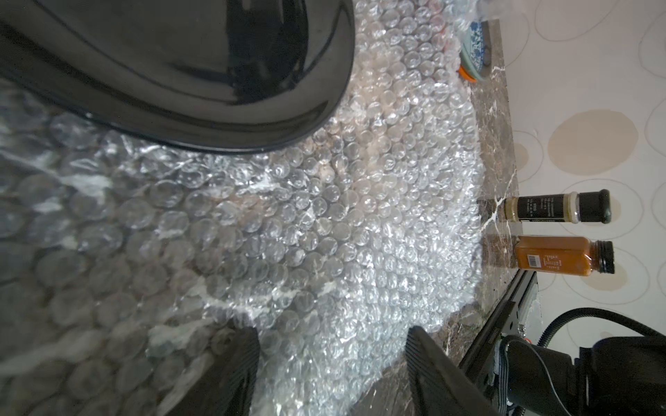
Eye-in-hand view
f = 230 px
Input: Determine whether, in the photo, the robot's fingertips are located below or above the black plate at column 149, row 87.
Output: Below.
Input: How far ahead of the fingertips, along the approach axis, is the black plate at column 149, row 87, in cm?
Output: 2.6 cm.
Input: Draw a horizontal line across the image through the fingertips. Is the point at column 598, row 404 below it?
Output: Yes.
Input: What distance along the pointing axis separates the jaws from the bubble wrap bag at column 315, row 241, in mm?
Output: 41 mm.
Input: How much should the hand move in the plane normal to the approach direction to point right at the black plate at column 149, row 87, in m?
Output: Left by 0.061 m, up by 0.087 m.
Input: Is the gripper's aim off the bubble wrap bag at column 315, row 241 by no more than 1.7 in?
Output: Yes.
